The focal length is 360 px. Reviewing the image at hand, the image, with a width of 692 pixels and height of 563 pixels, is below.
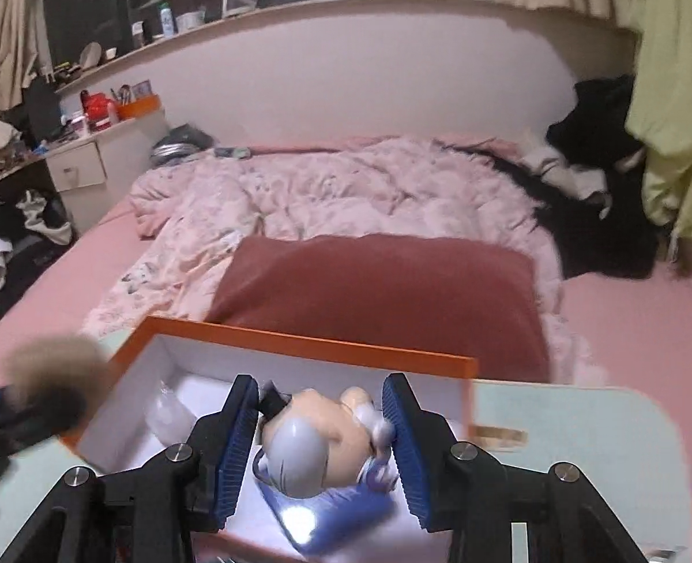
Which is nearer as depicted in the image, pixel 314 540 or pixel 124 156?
pixel 314 540

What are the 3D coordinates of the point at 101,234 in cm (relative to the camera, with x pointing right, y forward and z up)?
(-78.2, 93.8, 15.8)

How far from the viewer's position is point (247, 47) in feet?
3.512

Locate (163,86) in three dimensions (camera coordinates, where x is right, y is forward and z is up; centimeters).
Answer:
(-75.7, 120.0, 84.3)

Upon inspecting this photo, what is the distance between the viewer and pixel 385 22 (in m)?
0.944

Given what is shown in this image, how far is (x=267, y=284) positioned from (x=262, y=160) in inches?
36.27

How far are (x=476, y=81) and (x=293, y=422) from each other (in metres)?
1.237

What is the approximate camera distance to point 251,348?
240mm

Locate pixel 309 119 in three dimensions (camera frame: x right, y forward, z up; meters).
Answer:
(-0.125, 1.218, 0.600)

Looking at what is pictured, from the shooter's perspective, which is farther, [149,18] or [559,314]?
[149,18]

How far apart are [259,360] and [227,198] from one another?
55.0 centimetres

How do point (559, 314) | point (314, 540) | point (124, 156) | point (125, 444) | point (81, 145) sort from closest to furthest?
point (314, 540) → point (125, 444) → point (559, 314) → point (81, 145) → point (124, 156)

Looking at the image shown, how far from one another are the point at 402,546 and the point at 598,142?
111.9 cm

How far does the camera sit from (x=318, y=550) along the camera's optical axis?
164mm

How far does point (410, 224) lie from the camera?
0.537 m

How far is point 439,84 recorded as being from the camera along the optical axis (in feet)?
3.416

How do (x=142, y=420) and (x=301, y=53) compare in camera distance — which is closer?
(x=142, y=420)

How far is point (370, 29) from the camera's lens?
0.970 meters

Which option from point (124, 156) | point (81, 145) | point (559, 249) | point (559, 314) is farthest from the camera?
point (124, 156)

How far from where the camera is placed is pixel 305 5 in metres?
0.946

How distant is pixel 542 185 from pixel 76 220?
1767 millimetres

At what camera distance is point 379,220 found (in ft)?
1.810

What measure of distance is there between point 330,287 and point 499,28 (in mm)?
1129
